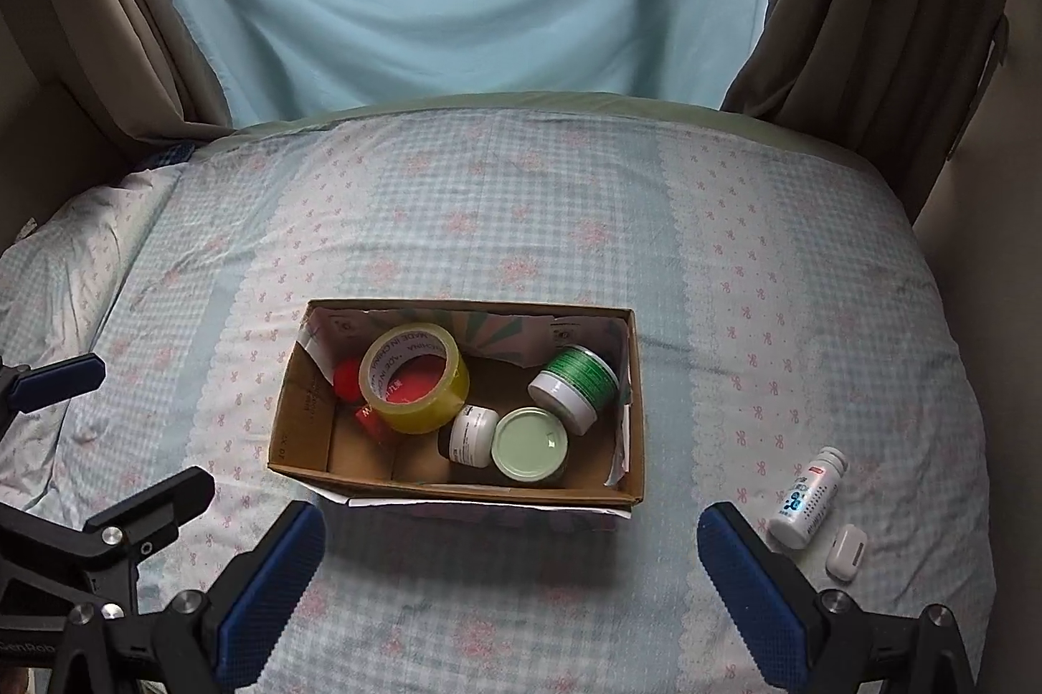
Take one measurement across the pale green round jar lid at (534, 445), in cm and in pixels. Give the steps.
Physical size ≈ 6.8 cm
Edge pixels: (491, 445), (568, 445)
Apparent size = 568 - 491 = 77 px
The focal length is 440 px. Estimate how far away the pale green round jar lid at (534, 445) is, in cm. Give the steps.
Distance from the camera = focal length · physical size / apparent size = 440 · 6.8 / 77 = 38.9 cm
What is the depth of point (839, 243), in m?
0.485
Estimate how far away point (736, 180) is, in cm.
54.1
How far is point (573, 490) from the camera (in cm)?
36.3
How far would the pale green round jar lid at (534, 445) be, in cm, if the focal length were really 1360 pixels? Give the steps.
Distance from the camera = focal length · physical size / apparent size = 1360 · 6.8 / 77 = 120.1 cm
